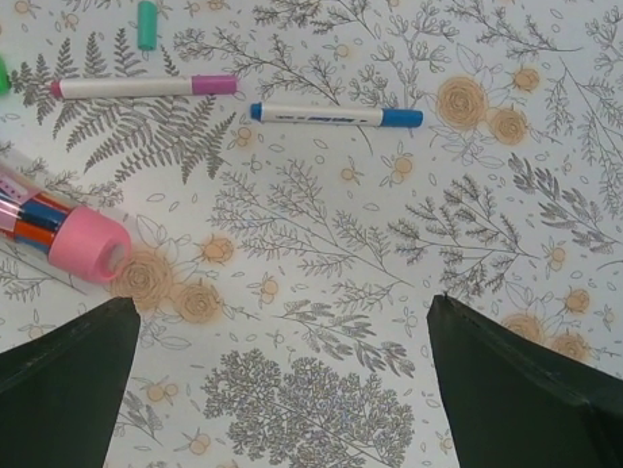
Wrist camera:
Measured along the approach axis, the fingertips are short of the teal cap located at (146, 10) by 268 millimeters.
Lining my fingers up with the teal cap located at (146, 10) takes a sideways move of 95 millimeters left.
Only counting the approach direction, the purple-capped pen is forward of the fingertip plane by 227 millimeters.
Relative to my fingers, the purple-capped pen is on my left.
